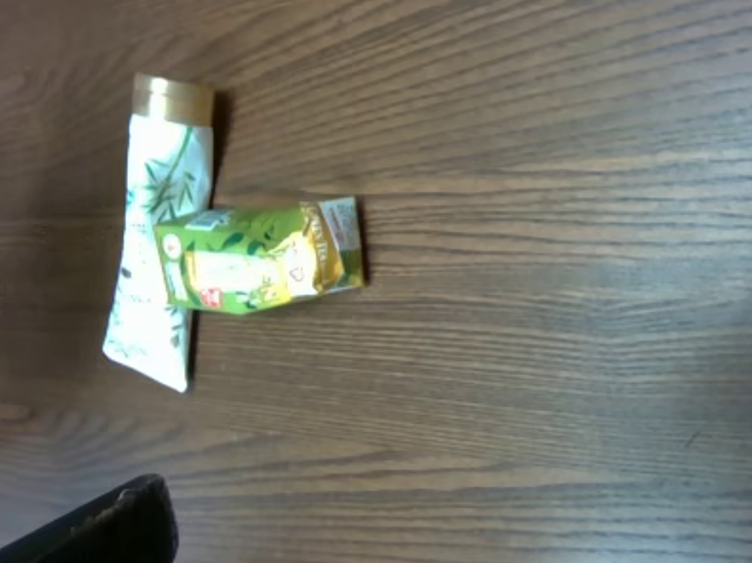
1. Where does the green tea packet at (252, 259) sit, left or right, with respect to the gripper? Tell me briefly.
I'm going with left.
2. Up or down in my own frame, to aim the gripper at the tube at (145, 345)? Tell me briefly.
Move down.
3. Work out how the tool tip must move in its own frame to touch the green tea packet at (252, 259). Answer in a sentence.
The gripper should go 12.6cm to the left, 6.3cm down and 25.5cm forward.
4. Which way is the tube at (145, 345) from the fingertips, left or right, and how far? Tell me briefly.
Something like 23.1cm to the left.
